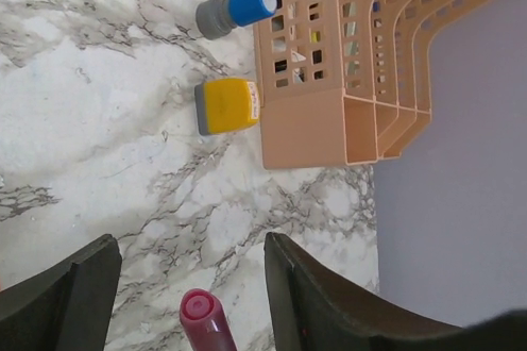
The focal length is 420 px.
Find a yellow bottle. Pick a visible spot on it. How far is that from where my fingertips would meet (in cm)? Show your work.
Where the fingertips would meet: pixel (190, 242), depth: about 14.9 cm
Yellow bottle: pixel (226, 102), depth: about 33.4 cm
Forward = object depth - fingertip depth = 33.4 - 14.9 = 18.5 cm
Right of the fingertips: about 2.0 cm
Down from the fingertips: about -8.9 cm
Distance = sqrt(forward^2 + right^2 + down^2) = sqrt(18.5^2 + 2.0^2 + (-8.9)^2) = 20.6 cm
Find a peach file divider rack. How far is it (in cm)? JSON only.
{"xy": [319, 54], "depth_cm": 38.9}
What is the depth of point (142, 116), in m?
0.309
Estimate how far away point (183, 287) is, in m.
0.337
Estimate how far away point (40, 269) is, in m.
0.246
